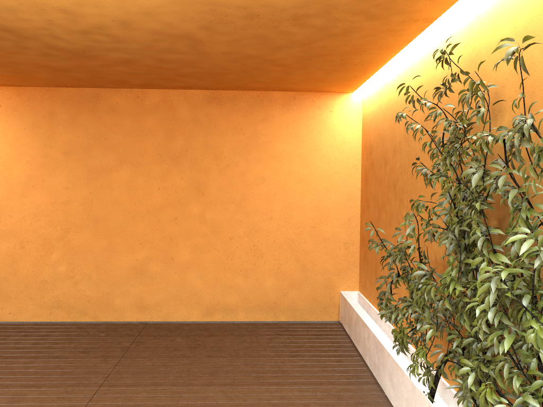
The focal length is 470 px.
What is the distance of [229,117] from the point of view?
6048 mm

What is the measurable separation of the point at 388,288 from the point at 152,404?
84.3 inches

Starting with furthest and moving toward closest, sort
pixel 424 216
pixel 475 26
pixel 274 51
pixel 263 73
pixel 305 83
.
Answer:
pixel 305 83
pixel 263 73
pixel 274 51
pixel 424 216
pixel 475 26

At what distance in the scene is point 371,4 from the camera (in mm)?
3060

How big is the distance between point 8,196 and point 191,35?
3.73 metres

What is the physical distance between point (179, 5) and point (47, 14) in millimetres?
987

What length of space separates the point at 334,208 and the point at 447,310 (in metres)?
3.36

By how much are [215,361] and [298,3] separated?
3.45 m

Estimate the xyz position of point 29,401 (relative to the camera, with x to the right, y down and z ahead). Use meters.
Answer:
(-1.99, 1.63, 3.87)

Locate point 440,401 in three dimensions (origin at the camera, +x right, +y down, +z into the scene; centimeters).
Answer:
(123, 144, 342)

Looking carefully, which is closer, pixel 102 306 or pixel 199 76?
pixel 199 76

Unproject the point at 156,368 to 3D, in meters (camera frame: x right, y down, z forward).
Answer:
(-1.12, 1.61, 4.57)

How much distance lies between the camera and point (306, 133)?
6.10m

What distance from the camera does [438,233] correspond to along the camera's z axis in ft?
9.04

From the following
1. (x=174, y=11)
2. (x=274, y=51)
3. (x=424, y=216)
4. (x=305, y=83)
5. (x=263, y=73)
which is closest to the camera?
(x=174, y=11)

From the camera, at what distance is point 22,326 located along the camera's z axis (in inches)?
229

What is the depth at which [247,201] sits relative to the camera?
6.11 meters

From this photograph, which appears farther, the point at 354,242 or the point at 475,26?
the point at 354,242

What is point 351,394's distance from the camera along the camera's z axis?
160 inches

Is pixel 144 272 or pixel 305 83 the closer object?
pixel 305 83

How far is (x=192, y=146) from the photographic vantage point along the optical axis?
6046 mm

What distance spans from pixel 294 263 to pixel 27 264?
343cm
